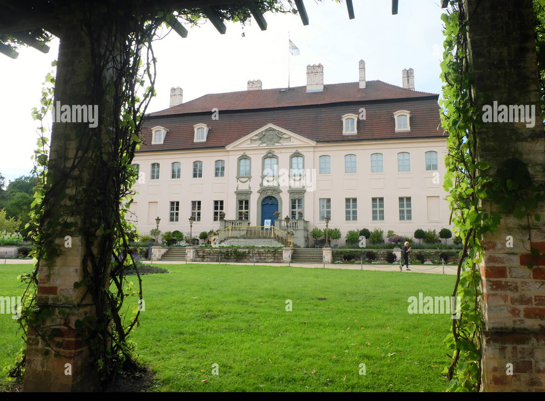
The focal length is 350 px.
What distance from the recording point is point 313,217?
27310mm

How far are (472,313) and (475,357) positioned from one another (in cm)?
30

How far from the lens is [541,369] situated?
2.21 m

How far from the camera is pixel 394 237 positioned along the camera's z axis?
24.0 metres

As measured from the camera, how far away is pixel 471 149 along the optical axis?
259 cm

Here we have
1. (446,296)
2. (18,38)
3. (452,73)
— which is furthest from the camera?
(446,296)

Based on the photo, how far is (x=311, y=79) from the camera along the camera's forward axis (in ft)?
105

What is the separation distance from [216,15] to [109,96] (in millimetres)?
1282

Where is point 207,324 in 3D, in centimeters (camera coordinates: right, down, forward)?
(-102, 196, 566)

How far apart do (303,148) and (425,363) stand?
2470 cm

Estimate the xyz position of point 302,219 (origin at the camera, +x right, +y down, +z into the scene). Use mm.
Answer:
(2300, 1398, 26400)

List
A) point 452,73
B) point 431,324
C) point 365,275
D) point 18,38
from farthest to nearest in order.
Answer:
point 365,275 → point 431,324 → point 18,38 → point 452,73

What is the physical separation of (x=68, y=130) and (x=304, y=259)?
63.5 feet

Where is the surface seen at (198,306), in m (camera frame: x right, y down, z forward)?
(-1.43, 2.07, 7.02)

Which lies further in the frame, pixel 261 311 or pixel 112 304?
pixel 261 311

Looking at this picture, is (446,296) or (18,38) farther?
(446,296)

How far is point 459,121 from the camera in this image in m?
2.63

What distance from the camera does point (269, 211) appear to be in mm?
28356

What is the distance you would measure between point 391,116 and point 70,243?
2711cm

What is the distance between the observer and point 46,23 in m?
3.43

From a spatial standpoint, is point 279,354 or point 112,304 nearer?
point 112,304

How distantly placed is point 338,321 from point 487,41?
4.69m

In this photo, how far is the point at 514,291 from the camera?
229cm
